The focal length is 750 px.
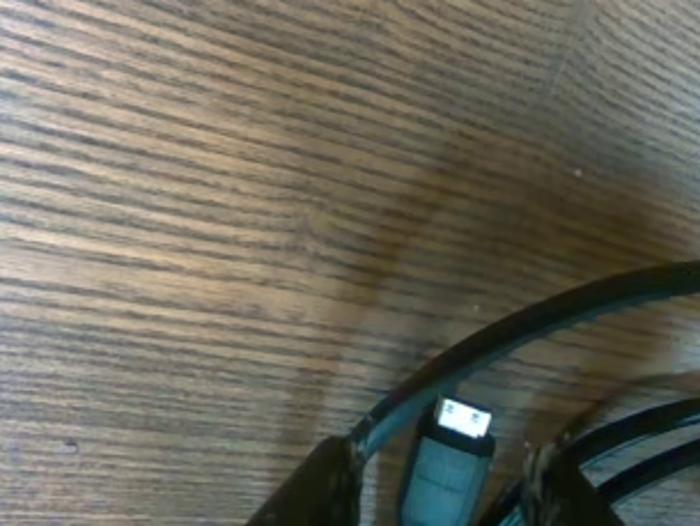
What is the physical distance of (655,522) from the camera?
0.591 ft

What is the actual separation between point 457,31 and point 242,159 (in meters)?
0.042

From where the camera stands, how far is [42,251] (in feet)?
0.389

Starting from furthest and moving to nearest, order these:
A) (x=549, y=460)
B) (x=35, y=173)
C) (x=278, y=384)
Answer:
(x=278, y=384) > (x=35, y=173) > (x=549, y=460)

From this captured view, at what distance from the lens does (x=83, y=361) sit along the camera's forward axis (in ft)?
0.414

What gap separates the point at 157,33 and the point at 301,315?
0.052m

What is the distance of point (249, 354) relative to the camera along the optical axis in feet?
0.439

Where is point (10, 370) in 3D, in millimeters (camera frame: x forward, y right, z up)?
(124, -52, -16)

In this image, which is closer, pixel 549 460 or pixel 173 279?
pixel 549 460

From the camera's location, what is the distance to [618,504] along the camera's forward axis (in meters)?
0.166

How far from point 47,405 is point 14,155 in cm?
4.1

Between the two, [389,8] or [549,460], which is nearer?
[549,460]

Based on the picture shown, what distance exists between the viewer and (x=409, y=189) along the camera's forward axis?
0.131 metres

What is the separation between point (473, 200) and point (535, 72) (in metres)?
0.026

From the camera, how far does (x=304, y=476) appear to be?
8.3 centimetres

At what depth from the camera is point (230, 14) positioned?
0.372 ft

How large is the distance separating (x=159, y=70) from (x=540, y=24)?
65 millimetres

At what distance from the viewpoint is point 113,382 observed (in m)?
0.129

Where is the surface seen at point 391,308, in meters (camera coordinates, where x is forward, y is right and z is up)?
(0.139, 0.008, -0.008)

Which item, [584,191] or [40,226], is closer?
[40,226]

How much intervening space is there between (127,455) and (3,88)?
0.063 meters

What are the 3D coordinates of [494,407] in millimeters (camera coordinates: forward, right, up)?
(153, 30, -30)

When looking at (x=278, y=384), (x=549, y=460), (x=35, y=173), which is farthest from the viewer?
(x=278, y=384)
